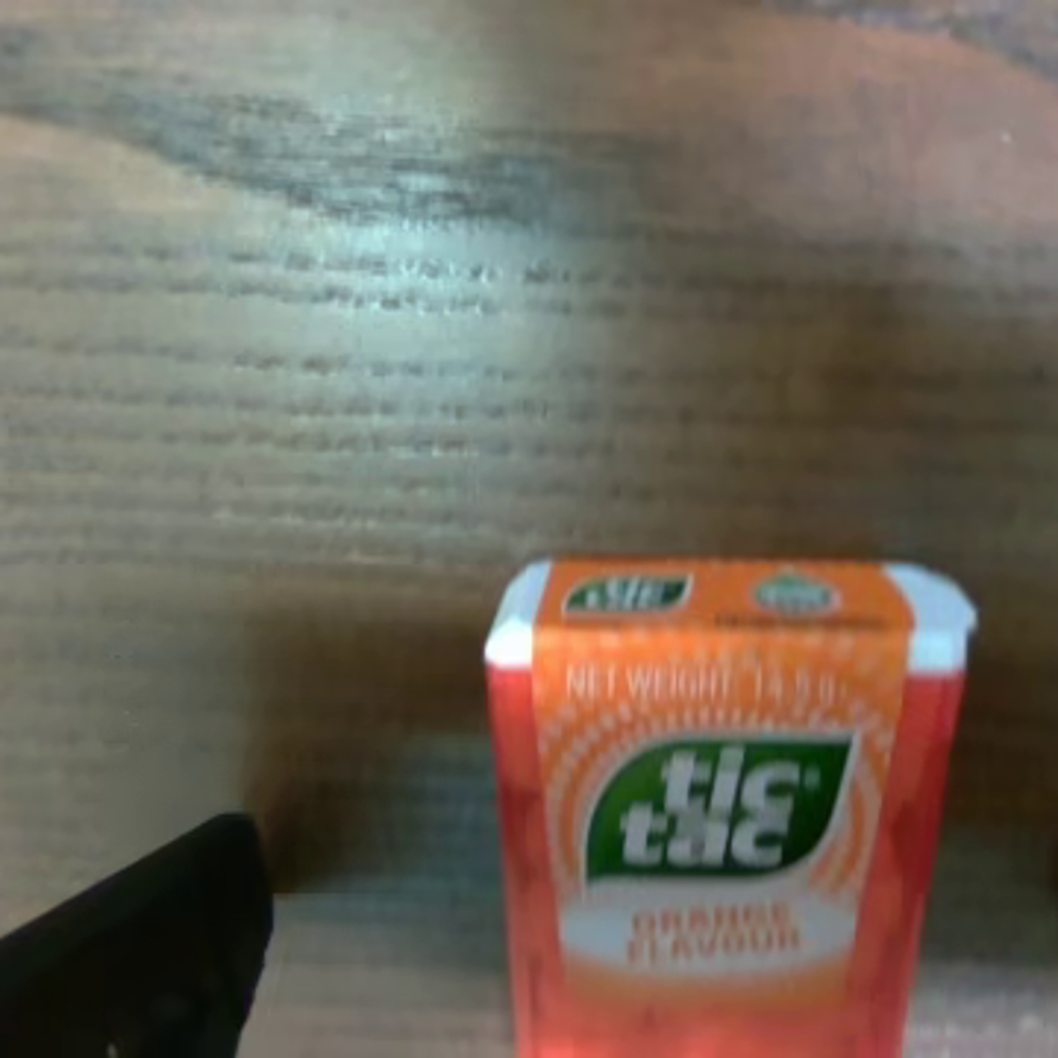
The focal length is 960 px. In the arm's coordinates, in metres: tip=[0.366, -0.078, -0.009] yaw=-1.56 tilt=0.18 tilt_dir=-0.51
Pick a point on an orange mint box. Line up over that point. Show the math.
Orange mint box: at (712, 794)
Where the gripper would land: (649, 884)
Offset right in the image ~ 0.005 m
Offset up in the image ~ 0.019 m
Image right, in the arm's axes = (cos(yaw), sin(yaw)) = (cos(-1.56), sin(-1.56)) = (0.011, -1.000)
Image up, in the arm's axes = (-sin(yaw), cos(yaw)) = (1.000, 0.011)
Move = offset right * image right + offset up * image up = 0.005 * (0.011, -1.000) + 0.019 * (1.000, 0.011) = (0.019, -0.005) m
New position = tip + move = (0.366, -0.078) + (0.019, -0.005) = (0.385, -0.083) m
Length of the move = sqrt(0.019**2 + (-0.005)**2) = 0.01965 m
Lined up to begin with (within 0.02 m)? 0.01965 < 0.02, so yes
